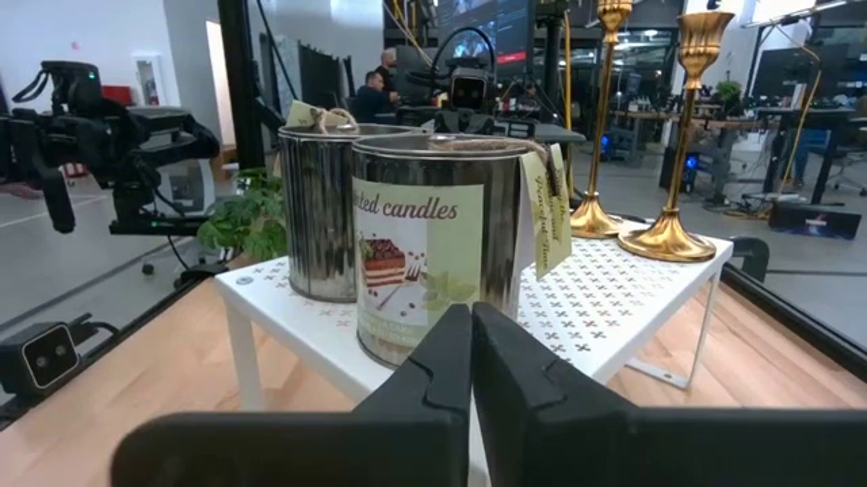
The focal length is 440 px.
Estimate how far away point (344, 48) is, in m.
5.316
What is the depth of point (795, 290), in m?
2.609
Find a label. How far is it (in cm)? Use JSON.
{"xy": [420, 222], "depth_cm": 15.7}
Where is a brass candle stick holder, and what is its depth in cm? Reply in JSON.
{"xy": [664, 242], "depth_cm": 31.6}
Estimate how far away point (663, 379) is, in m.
0.398
